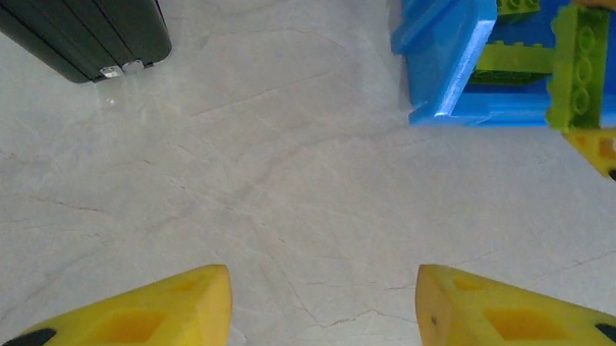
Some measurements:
The forward offset of the green brick at (575, 85) from the gripper's fingertips along the tool axis is 13.1 centimetres.
In the tool frame, the up-or-down offset from the tool line to the green brick at (575, 85) is 0.4 centimetres up.
The lateral move that lines the hand up with the green brick at (575, 85) is 13.5 centimetres right.
